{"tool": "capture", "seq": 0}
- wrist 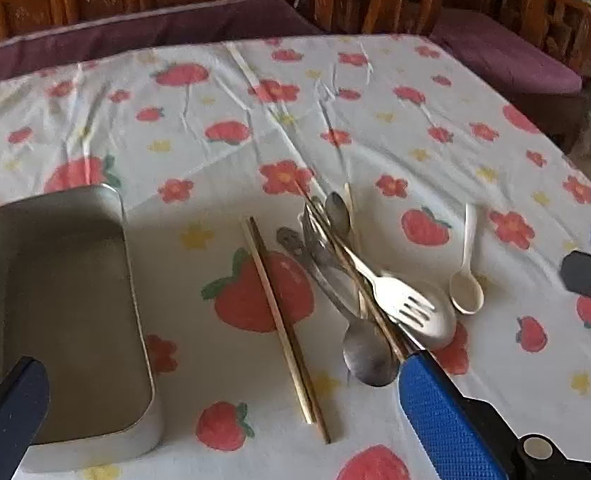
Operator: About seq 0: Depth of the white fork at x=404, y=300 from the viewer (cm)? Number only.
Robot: 30.6
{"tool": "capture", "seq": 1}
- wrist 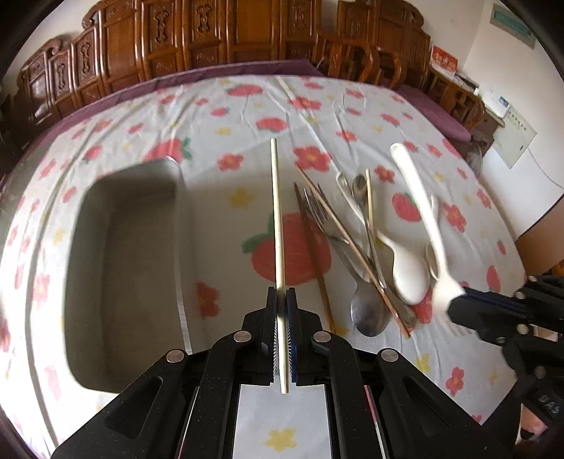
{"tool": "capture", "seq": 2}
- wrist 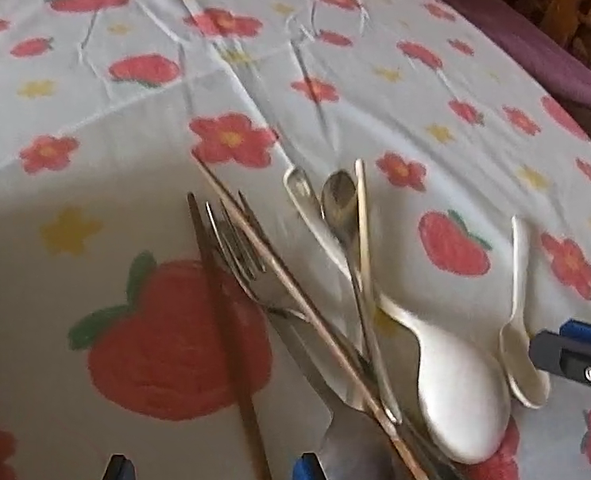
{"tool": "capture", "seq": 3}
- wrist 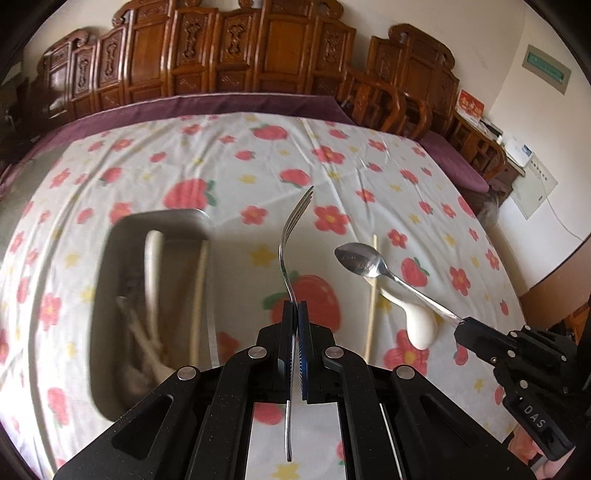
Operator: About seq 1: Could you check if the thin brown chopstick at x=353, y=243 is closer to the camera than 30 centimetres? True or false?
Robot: true
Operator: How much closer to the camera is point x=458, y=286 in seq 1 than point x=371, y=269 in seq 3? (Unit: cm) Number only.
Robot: 8.8
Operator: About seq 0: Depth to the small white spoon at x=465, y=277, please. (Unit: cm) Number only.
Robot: 36.3
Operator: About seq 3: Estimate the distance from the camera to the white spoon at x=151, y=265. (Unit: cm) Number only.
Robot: 17.7
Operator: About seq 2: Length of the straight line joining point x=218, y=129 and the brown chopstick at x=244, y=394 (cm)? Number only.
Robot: 17.2
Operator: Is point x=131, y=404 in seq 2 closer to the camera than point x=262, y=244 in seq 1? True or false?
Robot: true
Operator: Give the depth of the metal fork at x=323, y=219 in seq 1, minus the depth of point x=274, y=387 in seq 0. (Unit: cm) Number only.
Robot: -5.5
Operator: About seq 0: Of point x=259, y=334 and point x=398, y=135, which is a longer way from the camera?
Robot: point x=398, y=135
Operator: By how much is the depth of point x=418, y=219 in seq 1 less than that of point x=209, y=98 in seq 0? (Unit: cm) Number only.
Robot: 28.5
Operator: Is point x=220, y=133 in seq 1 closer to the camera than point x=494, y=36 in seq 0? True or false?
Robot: true
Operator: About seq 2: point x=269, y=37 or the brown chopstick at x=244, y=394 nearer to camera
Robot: brown chopstick at x=244, y=394
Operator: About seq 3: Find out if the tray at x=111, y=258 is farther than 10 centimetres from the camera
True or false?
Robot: true
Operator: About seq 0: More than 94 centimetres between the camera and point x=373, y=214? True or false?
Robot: false
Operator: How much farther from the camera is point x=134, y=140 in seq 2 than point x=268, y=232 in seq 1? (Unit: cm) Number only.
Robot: 5.8
